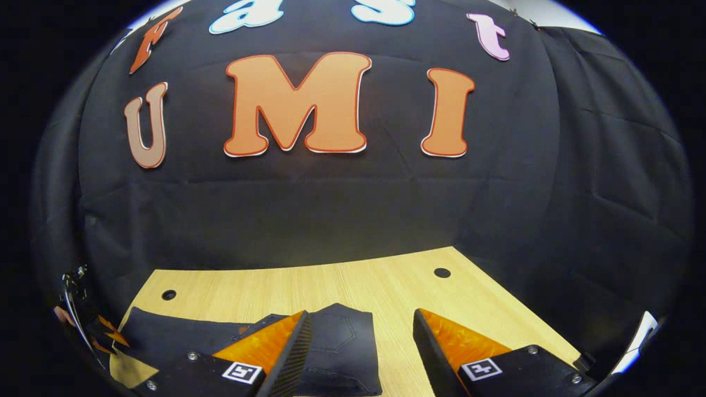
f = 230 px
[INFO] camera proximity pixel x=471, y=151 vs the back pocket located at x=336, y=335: the back pocket located at x=336, y=335
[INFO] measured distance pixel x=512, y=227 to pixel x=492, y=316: 51cm
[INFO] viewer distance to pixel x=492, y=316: 42cm
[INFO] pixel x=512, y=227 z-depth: 77cm
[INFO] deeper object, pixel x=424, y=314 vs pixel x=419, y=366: pixel x=419, y=366
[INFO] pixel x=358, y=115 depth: 51cm
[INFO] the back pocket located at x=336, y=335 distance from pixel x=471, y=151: 67cm
